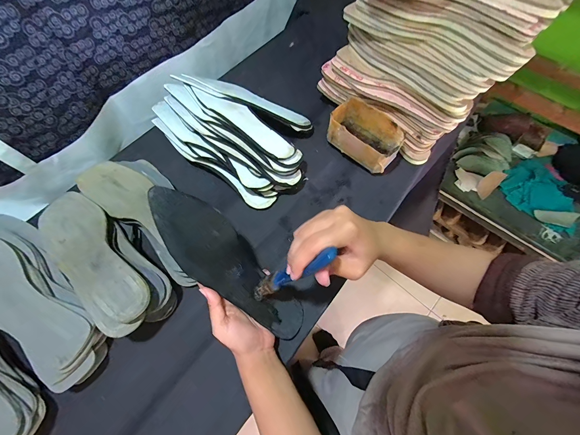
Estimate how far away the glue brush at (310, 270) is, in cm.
28.9
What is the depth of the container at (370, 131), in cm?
47.6
